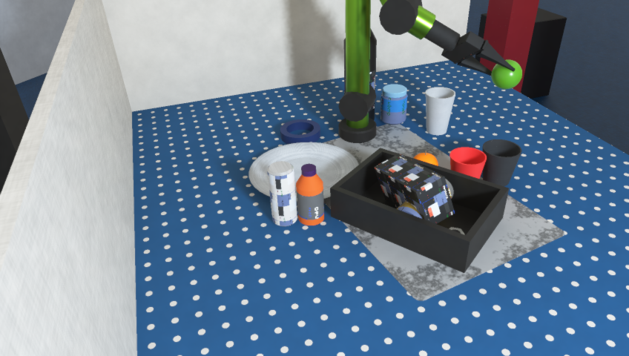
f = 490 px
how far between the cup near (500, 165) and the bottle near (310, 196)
about 43.2 centimeters
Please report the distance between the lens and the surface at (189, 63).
about 152.7 centimeters
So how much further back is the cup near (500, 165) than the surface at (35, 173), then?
about 61.8 centimeters
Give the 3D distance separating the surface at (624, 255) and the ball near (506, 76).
about 44.3 centimeters
